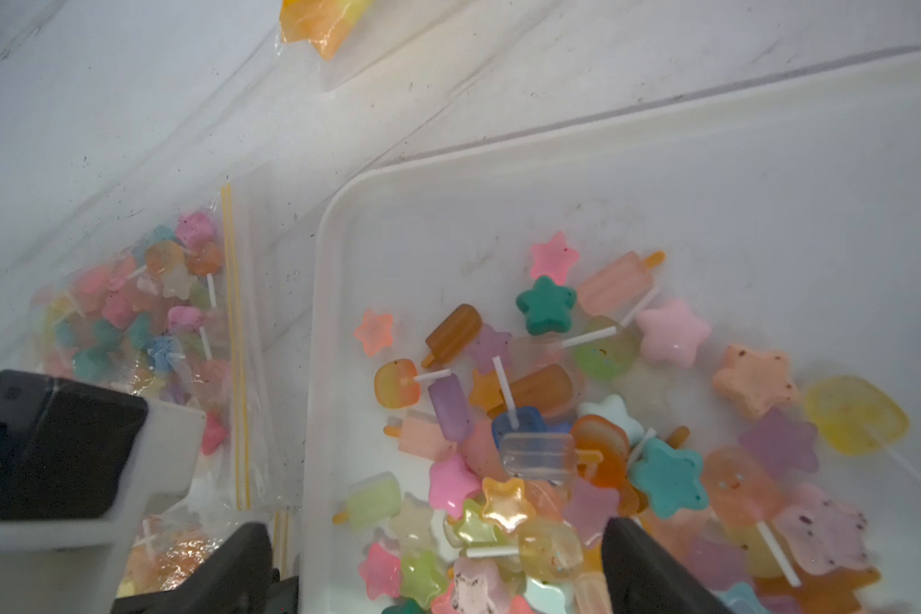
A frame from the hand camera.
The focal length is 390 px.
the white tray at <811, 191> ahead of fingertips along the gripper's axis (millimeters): 84
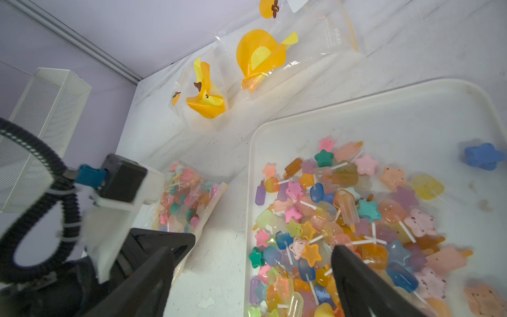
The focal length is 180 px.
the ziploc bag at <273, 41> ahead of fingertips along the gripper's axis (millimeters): 294
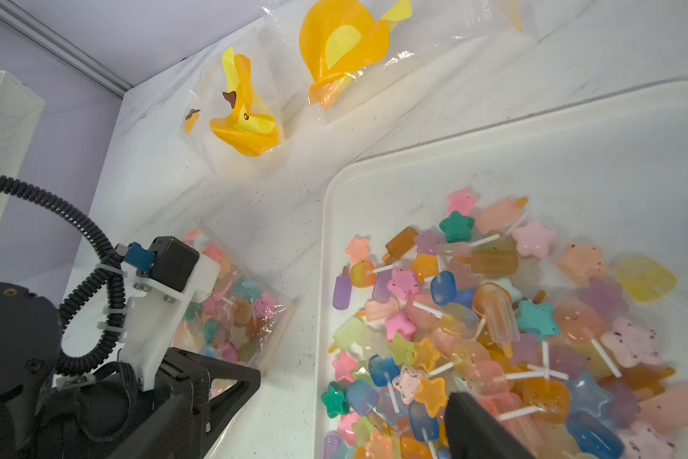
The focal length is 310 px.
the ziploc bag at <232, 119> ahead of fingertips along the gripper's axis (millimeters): 310
